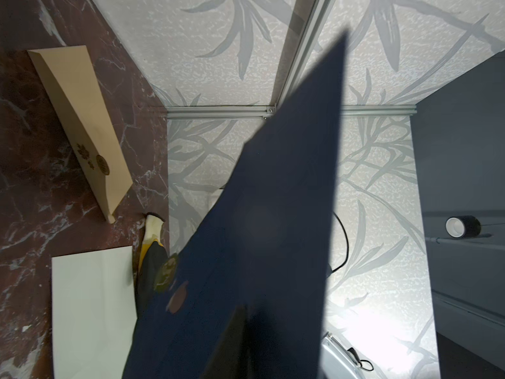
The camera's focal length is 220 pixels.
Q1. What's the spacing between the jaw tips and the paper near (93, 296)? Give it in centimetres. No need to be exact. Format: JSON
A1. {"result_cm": 33}

